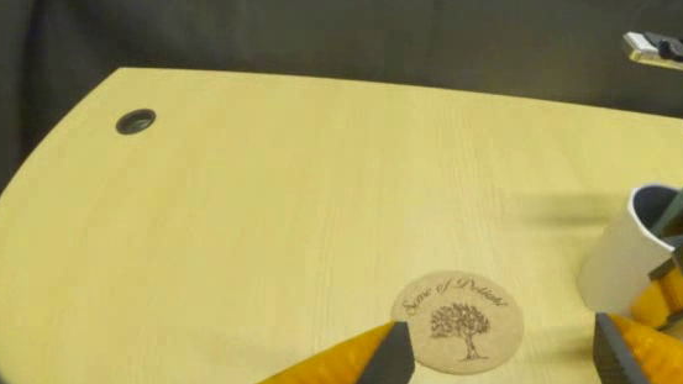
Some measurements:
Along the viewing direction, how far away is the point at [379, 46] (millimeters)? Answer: Approximately 646 millimetres
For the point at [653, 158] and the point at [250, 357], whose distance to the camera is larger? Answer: The point at [653, 158]
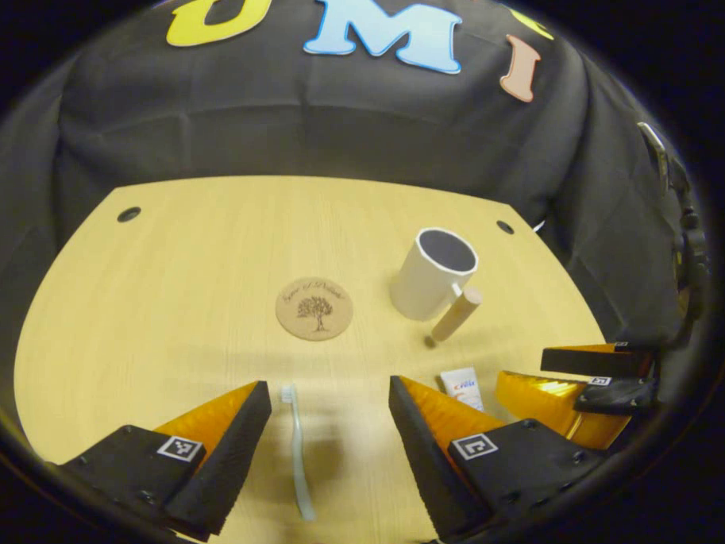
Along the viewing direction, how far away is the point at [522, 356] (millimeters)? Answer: Approximately 316 millimetres
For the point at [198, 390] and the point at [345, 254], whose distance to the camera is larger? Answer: The point at [345, 254]
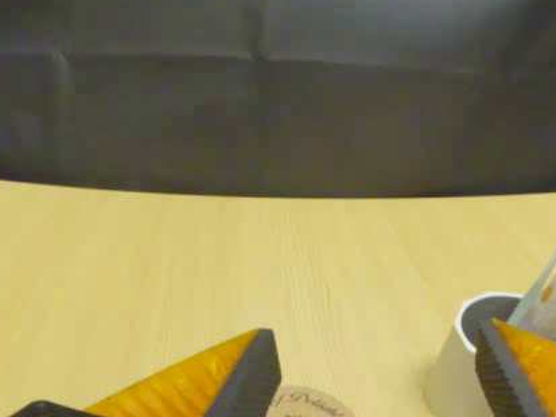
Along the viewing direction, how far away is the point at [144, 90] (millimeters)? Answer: Approximately 656 millimetres
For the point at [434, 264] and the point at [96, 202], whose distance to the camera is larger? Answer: The point at [96, 202]
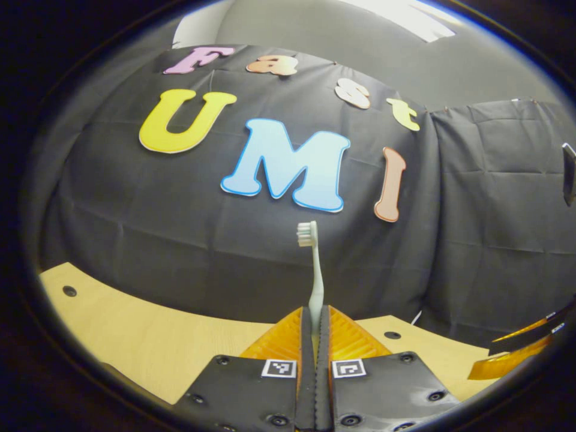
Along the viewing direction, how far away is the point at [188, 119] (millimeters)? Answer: Approximately 556 millimetres
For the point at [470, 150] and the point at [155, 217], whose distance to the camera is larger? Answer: The point at [470, 150]
